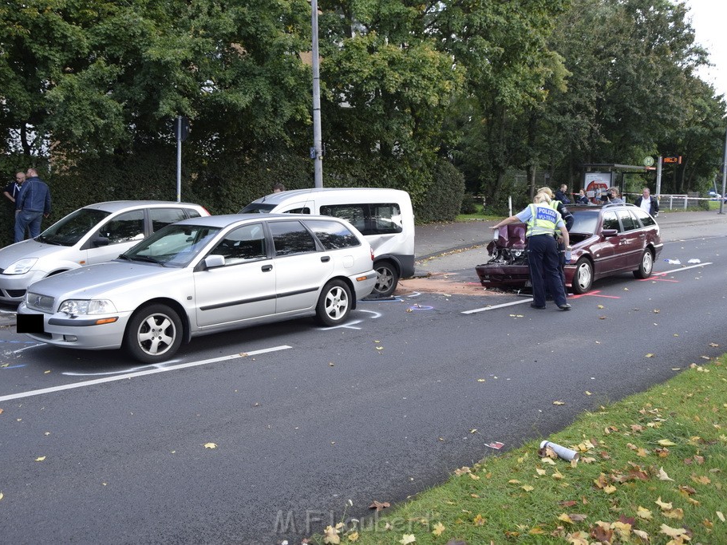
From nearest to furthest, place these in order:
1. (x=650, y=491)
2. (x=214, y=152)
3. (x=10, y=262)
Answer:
(x=650, y=491) → (x=10, y=262) → (x=214, y=152)

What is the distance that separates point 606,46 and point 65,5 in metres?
26.0

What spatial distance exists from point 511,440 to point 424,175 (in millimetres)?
20503

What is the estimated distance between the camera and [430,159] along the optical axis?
2555 centimetres

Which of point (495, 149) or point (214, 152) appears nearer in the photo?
point (214, 152)

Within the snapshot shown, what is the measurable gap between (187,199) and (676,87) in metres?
26.5

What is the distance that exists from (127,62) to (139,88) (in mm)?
899

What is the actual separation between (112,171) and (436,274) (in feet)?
27.8

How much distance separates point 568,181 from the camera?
126ft

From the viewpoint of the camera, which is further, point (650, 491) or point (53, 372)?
point (53, 372)

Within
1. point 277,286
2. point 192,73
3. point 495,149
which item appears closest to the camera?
point 277,286

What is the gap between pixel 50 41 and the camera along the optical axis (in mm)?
14942

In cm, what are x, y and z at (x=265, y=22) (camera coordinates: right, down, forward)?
(-232, -591, 1702)

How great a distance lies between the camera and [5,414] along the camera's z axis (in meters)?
5.94

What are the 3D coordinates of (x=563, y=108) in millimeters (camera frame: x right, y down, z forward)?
(8964, -7352, 32503)

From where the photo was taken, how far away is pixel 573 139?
32.0 metres

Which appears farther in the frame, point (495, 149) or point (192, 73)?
point (495, 149)

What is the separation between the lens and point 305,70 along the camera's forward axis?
58.1 feet

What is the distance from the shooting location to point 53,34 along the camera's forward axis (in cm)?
1461

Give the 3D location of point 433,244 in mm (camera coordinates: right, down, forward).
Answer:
(1965, -782, 20201)

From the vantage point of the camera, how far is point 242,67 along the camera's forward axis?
683 inches

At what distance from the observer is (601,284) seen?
13712 millimetres

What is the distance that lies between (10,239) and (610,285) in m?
13.1
